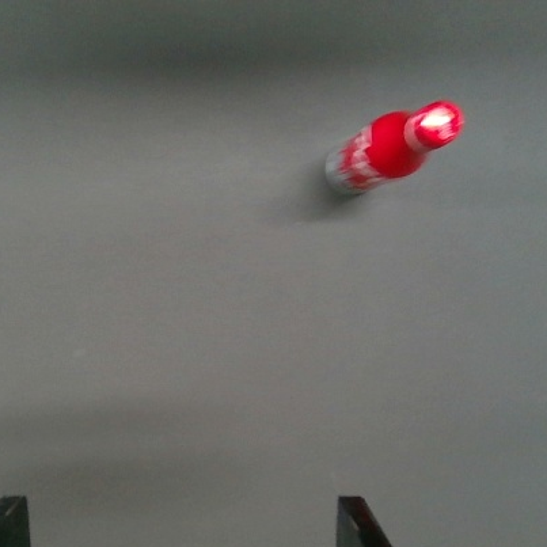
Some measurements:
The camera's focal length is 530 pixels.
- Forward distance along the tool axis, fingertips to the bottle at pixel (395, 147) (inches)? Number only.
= 10.2
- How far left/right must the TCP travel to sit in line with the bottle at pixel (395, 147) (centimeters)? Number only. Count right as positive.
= 14.8
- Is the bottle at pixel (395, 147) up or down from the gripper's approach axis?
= up
